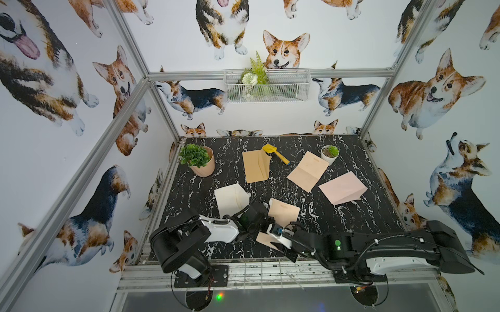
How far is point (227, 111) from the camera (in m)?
1.13
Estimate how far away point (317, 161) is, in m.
1.06
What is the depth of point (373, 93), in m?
1.06
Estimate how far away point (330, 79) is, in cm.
100.0
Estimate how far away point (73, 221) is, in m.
0.56
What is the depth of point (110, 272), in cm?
70.0
